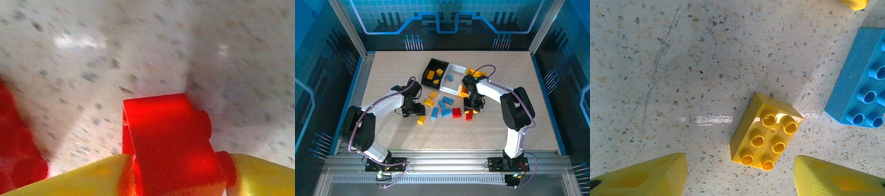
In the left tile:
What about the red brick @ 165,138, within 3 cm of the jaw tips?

Yes

